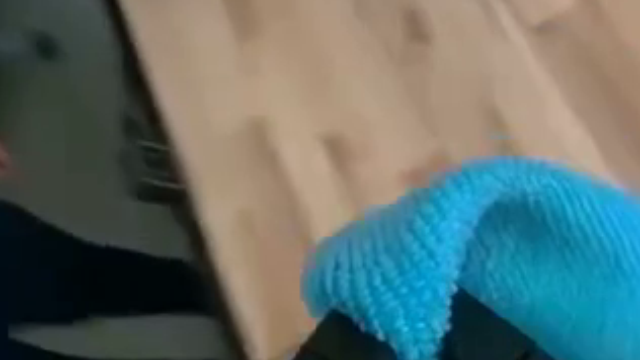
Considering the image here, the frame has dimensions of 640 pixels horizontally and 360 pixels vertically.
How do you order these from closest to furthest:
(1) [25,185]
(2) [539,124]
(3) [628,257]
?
(3) [628,257], (2) [539,124], (1) [25,185]

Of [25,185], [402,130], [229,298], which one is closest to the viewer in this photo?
[402,130]

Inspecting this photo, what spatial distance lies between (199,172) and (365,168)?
17.1cm

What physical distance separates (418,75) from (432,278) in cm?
44.5

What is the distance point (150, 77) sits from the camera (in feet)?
2.176

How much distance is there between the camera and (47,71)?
2076mm

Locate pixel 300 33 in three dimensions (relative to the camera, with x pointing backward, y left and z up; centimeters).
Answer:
(-57.8, 1.6, 12.9)

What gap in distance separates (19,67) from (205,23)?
1.751 metres

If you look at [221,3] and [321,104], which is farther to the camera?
[221,3]

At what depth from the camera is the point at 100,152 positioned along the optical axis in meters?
1.911

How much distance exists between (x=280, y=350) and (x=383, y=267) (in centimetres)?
47.2

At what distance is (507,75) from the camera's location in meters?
0.479

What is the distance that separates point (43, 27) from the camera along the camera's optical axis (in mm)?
2115

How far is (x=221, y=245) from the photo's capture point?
0.586 metres

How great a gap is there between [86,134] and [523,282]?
1.982 meters

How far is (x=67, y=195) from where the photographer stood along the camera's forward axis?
1949 millimetres

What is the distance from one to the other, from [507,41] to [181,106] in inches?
12.33

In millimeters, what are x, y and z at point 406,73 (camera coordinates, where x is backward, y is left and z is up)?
(-521, -69, 84)

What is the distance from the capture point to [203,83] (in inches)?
24.67

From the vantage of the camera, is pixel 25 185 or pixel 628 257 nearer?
pixel 628 257

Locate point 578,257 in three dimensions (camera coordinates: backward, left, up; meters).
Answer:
(-0.109, -0.043, -0.013)

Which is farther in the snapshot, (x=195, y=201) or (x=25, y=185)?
(x=25, y=185)

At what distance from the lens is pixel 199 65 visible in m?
0.633
